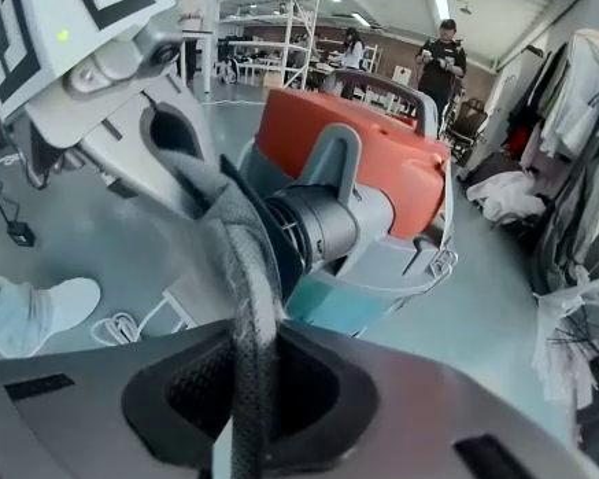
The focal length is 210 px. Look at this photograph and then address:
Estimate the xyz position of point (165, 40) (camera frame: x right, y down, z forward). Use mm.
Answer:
(-74, -116, 71)

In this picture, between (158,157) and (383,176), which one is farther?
(383,176)

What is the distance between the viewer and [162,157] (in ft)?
0.345

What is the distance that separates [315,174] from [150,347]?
0.440 feet

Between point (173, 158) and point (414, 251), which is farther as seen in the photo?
point (414, 251)

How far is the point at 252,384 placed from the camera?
0.086 metres

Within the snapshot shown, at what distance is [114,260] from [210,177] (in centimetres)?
51.8

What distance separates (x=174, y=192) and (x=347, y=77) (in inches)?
8.94

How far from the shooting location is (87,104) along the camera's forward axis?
0.194 feet

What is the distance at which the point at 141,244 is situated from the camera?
46.1cm

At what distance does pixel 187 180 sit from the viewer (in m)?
0.120

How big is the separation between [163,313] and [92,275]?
23.1 cm

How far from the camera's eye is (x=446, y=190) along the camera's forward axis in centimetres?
16.9

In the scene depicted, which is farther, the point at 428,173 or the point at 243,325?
the point at 428,173

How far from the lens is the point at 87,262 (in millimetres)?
372

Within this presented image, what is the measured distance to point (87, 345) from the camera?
267mm

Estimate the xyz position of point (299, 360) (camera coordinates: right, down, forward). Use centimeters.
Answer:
(0.1, 5.1, 8.4)

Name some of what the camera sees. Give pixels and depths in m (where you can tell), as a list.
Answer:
- inlet (321, 225): 0.125 m
- bag (248, 283)
